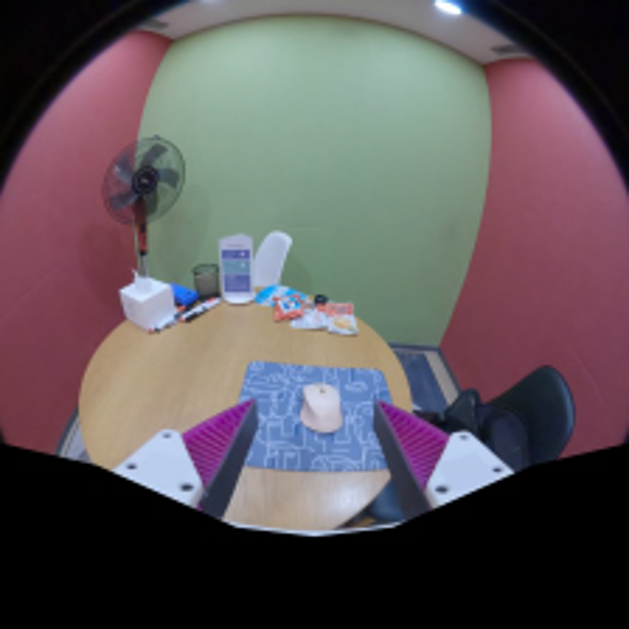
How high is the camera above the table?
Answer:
37.1 centimetres
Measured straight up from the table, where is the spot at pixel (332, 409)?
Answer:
4.1 centimetres
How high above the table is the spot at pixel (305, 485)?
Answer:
0.0 centimetres
